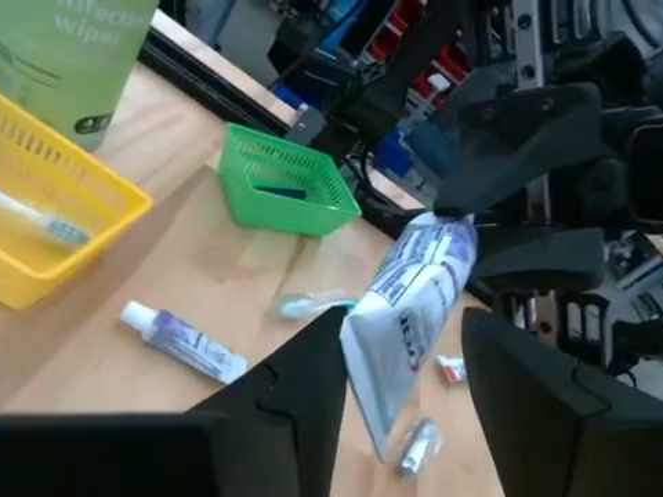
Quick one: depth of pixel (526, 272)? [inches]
7 inches.
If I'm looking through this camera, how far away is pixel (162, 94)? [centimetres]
57 centimetres.
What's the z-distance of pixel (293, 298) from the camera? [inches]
18 inches.
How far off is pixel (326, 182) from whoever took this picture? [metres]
0.59 metres.
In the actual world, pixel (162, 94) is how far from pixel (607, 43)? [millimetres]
523 millimetres.
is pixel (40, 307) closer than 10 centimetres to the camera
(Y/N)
N.
